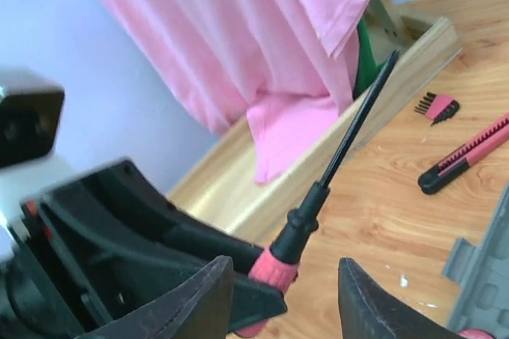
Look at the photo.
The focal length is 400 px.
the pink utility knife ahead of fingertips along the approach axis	26cm
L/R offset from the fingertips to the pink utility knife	right by 19cm
